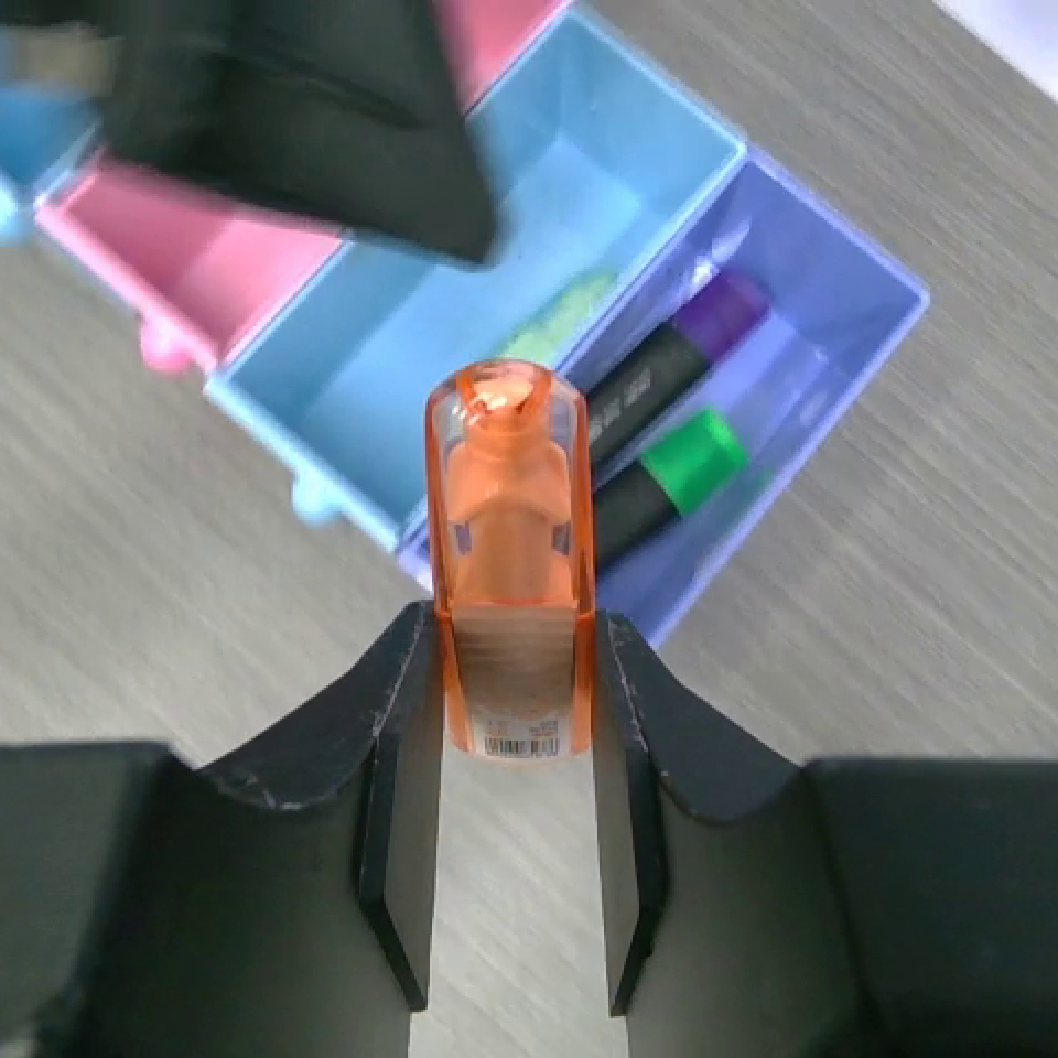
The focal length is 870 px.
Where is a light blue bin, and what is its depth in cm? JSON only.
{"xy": [607, 159], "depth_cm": 32.8}
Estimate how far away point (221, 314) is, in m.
0.327
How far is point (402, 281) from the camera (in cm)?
31.1
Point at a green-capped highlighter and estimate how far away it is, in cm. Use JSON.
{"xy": [699, 452], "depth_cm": 30.8}
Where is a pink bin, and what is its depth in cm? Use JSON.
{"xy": [206, 270], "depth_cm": 32.9}
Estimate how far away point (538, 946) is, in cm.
30.5
